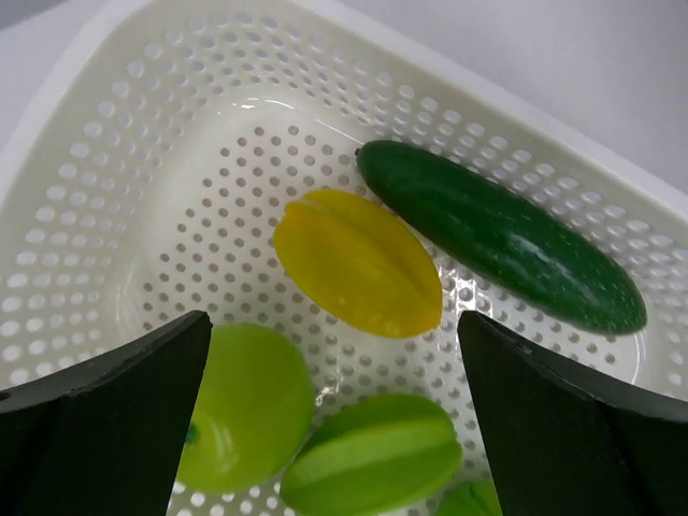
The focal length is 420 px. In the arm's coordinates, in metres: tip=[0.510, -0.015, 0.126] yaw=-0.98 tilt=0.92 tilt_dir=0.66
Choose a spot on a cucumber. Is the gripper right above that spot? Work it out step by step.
Cucumber: at (505, 237)
Where the gripper would land: (344, 308)
Error right in the image ≈ 0.077 m
Error up in the image ≈ 0.034 m
Image right, in the arm's axes = (cos(yaw), sin(yaw)) = (cos(-0.98), sin(-0.98)) = (0.557, -0.830)
Image up, in the arm's axes = (-sin(yaw), cos(yaw)) = (0.830, 0.557)
Move = error right × image right + error up × image up = 0.077 × (0.557, -0.830) + 0.034 × (0.830, 0.557) = (0.071, -0.045) m
Target = tip + move = (0.510, -0.015) + (0.071, -0.045) = (0.581, -0.060) m
Length of the move = √(0.071² + (-0.045)²) = 0.084 m
Lined up (within 0.02 m)? 0.084 ≥ 0.02, so no
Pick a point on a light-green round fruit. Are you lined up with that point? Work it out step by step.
Light-green round fruit: at (242, 409)
Where the gripper would land: (344, 308)
Error right in the image ≈ -0.043 m
Error up in the image ≈ -0.042 m
Image right, in the arm's axes = (cos(yaw), sin(yaw)) = (cos(-0.98), sin(-0.98)) = (0.557, -0.830)
Image up, in the arm's axes = (-sin(yaw), cos(yaw)) = (0.830, 0.557)
Move = error right × image right + error up × image up = -0.043 × (0.557, -0.830) + (-0.042) × (0.830, 0.557) = (-0.059, 0.012) m
Target = tip + move = (0.510, -0.015) + (-0.059, 0.012) = (0.451, -0.003) m
Length of the move = √((-0.059)² + 0.012²) = 0.060 m
Lined up (within 0.02 m)? 0.060 ≥ 0.02, so no
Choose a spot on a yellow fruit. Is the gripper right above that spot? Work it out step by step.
Yellow fruit: at (355, 264)
Where the gripper would land: (344, 308)
Error right in the image ≈ 0.005 m
Error up in the image ≈ 0.021 m
Image right, in the arm's axes = (cos(yaw), sin(yaw)) = (cos(-0.98), sin(-0.98)) = (0.557, -0.830)
Image up, in the arm's axes = (-sin(yaw), cos(yaw)) = (0.830, 0.557)
Move = error right × image right + error up × image up = 0.005 × (0.557, -0.830) + 0.021 × (0.830, 0.557) = (0.020, 0.008) m
Target = tip + move = (0.510, -0.015) + (0.020, 0.008) = (0.530, -0.007) m
Length of the move = √(0.020² + 0.008²) = 0.022 m
Lined up (within 0.02 m)? 0.022 ≥ 0.02, so no
